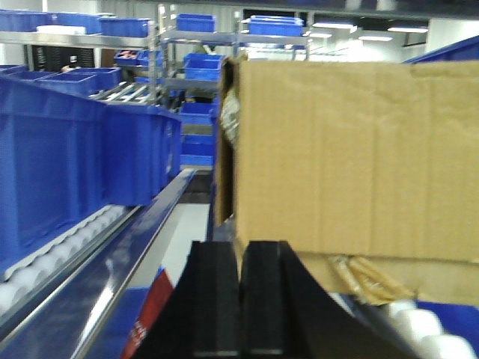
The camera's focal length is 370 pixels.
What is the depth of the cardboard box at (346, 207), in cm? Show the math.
Physical size ≈ 19.2 cm
Edge pixels: (345, 293), (349, 63)
Size in the image = √((349 - 345)² + (293 - 63)²) = 230 px
Depth = focal length · physical size / size in the image = 370 · 19.2 / 230 = 30.9 cm
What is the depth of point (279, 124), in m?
0.30
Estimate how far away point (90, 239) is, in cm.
47.2
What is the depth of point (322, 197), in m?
0.31
